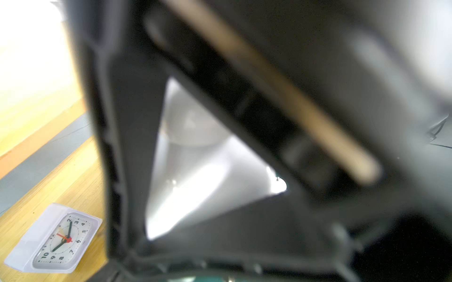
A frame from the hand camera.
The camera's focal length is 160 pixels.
How far to the side of the end effector does the white square clock seen at [49, 251] lie?
(A) 210 mm to the right (B) 210 mm to the left
B
Distance the end effector must still advance to come level with the white square clock seen at [49, 251]?
(A) 49 mm (B) 27 mm (C) 92 mm
A
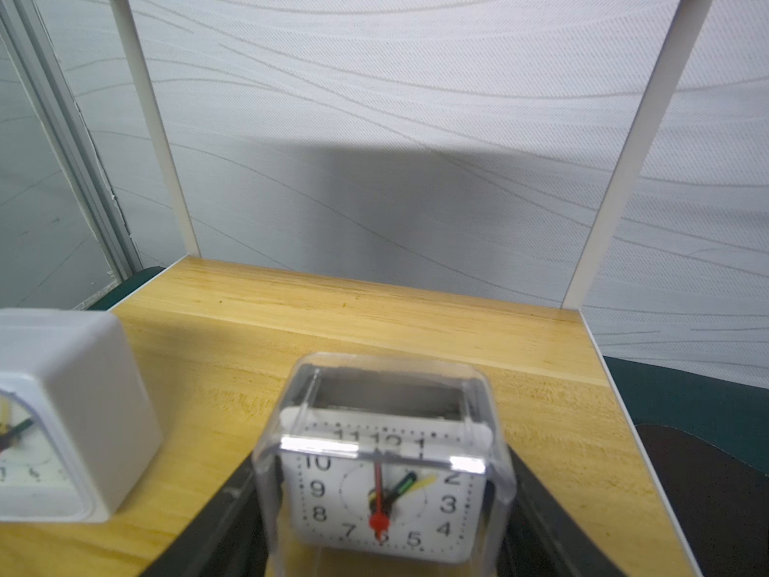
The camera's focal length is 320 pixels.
How far to the side of the end effector does the square clock seen at [31, 433] lie?
(A) 99 mm to the left (B) 99 mm to the right
A
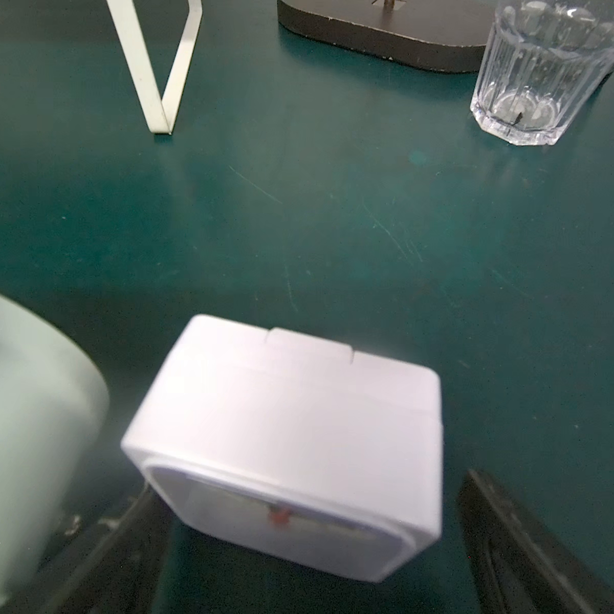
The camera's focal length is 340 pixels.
How far to the side of the end effector does the white square alarm clock seen at [283, 438] lie?
6 mm to the left
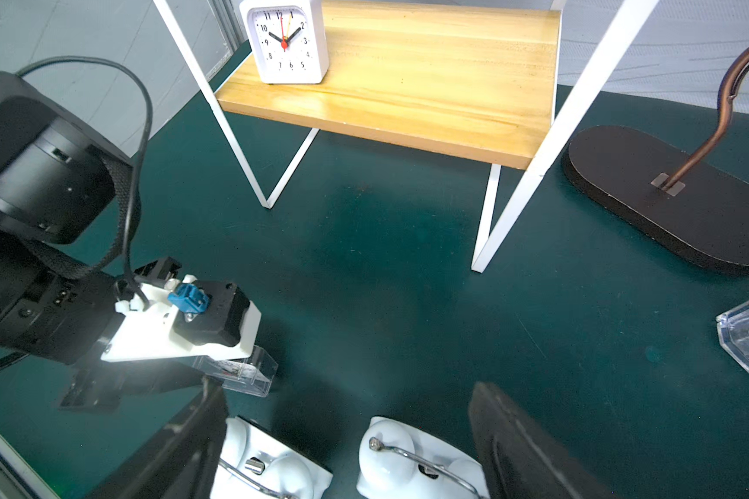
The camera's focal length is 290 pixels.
How far to the side of the end effector does the white square clock seen at [280, 12] lie?
(A) 53 mm to the right (B) 53 mm to the left
B
